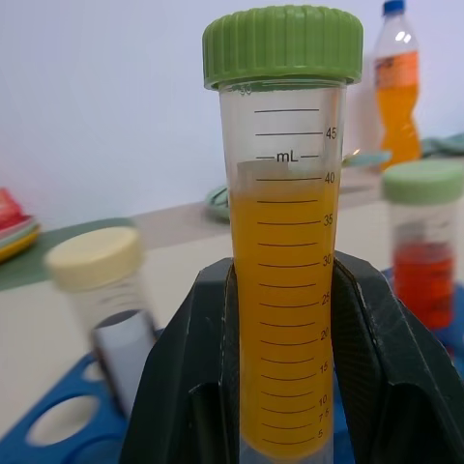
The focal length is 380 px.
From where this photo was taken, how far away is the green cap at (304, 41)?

~6.8 cm

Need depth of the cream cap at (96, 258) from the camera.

~13.4 cm

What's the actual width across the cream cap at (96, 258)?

~3.3 cm

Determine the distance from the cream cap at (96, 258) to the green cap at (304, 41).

~10.1 cm

